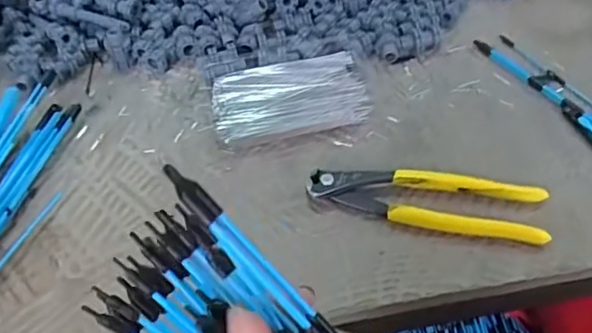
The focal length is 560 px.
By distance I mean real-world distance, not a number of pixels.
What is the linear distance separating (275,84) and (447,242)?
0.21m

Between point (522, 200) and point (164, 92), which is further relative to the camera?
point (164, 92)

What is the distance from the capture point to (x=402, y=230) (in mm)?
393

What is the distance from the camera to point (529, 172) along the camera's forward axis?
1.412 feet

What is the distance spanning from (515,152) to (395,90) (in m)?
0.11

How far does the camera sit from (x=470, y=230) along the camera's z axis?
1.257 feet

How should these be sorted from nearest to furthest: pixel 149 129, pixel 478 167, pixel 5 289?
1. pixel 5 289
2. pixel 478 167
3. pixel 149 129

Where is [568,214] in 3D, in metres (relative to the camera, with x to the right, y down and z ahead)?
(0.188, 0.033, 0.389)

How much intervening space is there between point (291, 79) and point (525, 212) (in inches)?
8.76

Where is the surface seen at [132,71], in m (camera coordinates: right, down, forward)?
(-0.157, -0.091, 0.542)

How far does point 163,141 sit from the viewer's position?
475mm

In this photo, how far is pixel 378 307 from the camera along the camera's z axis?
35.8 cm

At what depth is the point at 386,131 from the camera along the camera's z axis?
46.1 cm

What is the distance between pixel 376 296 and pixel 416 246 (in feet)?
0.15

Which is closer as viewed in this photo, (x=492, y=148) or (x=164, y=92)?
(x=492, y=148)

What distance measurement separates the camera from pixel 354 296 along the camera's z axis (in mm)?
365

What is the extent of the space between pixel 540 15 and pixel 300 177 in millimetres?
309

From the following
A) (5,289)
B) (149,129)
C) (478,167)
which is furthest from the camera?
(149,129)

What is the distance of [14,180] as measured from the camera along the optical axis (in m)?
0.43

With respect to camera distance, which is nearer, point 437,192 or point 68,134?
point 437,192

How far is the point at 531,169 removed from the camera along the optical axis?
16.98 inches

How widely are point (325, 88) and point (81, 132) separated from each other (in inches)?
8.48

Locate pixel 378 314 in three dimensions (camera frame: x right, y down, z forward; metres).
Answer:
(0.053, 0.094, 0.358)
